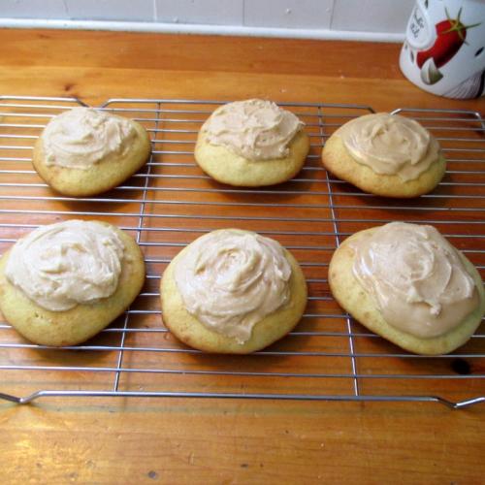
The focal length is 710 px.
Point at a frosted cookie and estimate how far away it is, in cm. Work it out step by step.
Location: (232, 293)
Edges: (162, 299), (306, 285)
Span in the image = √((306 - 162)² + (299 - 285)²) = 145 px
Actual span ≈ 9.1 cm
Distance = focal length × actual span / span in the image = 710 × 9.1 / 145 = 44.6 cm
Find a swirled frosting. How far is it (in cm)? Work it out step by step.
Location: (415, 278)
Edges: (363, 237), (463, 319)
Span in the image = √((463 - 363)² + (319 - 237)²) = 129 px
Actual span ≈ 8.2 cm
Distance = focal length × actual span / span in the image = 710 × 8.2 / 129 = 45.1 cm
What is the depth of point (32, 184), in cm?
53.4
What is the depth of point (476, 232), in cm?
52.0
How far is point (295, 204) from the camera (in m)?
0.536
